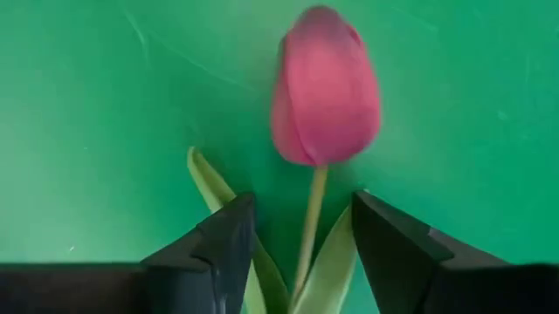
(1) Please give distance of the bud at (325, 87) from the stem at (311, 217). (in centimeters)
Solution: 4.9
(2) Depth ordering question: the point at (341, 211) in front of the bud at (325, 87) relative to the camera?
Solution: no
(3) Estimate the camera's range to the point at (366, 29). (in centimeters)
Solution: 10.5
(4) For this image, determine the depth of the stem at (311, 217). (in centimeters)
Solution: 10.7
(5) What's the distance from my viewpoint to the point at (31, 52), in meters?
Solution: 0.110
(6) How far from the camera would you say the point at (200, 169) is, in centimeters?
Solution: 10.7
